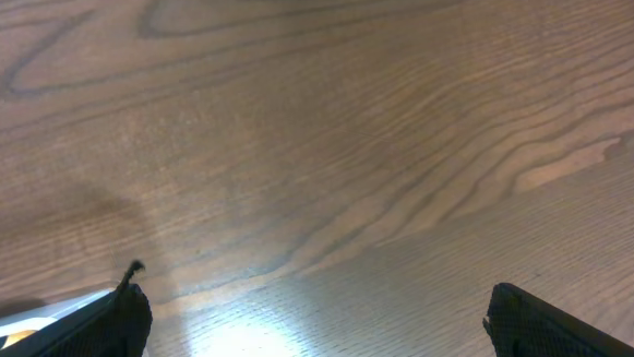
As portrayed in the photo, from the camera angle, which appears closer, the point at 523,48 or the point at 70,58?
the point at 70,58

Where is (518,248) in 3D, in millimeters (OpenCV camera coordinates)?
(197, 68, 344)

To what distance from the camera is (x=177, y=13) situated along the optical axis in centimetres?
32.2

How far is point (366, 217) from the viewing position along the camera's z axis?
0.333 meters

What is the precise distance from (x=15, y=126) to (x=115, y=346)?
1.078 feet

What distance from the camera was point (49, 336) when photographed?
6.5 centimetres

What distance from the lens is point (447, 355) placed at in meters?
0.338

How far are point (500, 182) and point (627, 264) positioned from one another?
0.517 feet

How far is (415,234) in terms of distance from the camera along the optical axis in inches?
13.26

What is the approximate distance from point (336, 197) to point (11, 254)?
0.970 ft

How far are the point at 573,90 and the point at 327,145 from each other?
25.1 centimetres

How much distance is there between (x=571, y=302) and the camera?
0.347m

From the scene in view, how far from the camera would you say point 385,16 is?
0.336m

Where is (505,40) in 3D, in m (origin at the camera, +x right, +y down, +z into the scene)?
(0.184, -0.134, 0.345)

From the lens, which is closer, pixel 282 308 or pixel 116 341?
pixel 116 341

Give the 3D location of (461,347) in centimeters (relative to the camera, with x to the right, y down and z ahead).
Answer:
(13.9, 16.4, 33.9)

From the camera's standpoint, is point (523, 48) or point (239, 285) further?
point (523, 48)

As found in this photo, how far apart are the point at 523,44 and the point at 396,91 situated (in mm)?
136

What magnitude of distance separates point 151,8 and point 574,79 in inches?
16.17

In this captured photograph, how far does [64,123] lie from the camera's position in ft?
1.031

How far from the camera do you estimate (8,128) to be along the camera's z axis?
310 millimetres
